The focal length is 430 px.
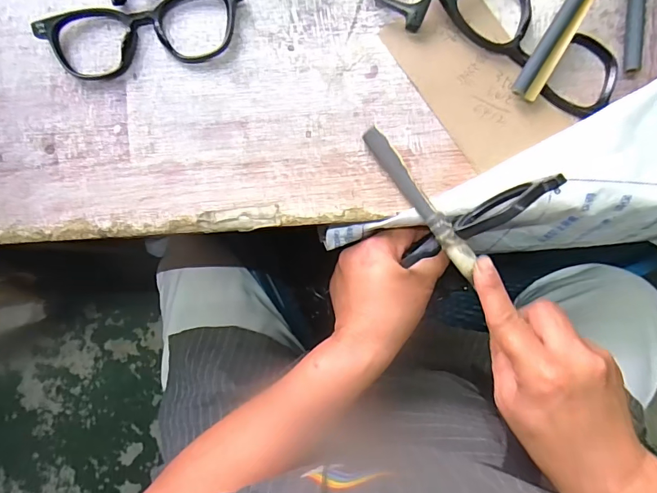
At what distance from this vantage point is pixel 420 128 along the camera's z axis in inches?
12.14

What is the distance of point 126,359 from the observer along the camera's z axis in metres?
0.999

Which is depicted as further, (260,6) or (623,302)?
(623,302)

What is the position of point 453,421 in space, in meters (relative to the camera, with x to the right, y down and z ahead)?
(0.095, 0.135, 0.333)

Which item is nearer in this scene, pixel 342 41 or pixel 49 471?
pixel 342 41

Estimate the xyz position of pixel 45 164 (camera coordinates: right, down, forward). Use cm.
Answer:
(-19.9, -5.8, 29.9)

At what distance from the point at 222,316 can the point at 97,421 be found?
0.742 meters

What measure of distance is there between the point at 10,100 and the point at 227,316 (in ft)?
0.925

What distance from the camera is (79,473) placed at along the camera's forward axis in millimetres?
979

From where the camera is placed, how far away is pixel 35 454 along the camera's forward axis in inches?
38.20

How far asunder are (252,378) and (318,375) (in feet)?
0.513

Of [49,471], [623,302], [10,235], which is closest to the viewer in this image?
[10,235]

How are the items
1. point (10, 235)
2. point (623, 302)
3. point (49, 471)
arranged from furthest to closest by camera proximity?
point (49, 471) → point (623, 302) → point (10, 235)

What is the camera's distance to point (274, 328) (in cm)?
51.3

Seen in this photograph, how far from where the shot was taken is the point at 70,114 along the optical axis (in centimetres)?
30.1

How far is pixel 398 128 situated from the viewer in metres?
0.307

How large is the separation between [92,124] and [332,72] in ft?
0.562

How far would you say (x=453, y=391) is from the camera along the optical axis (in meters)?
0.376

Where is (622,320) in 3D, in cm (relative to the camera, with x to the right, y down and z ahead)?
(32.6, 8.4, 49.8)

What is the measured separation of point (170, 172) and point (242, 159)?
51mm

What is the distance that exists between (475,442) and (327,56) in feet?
0.965

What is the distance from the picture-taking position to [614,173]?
0.981 feet

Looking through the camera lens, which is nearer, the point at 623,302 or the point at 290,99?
the point at 290,99
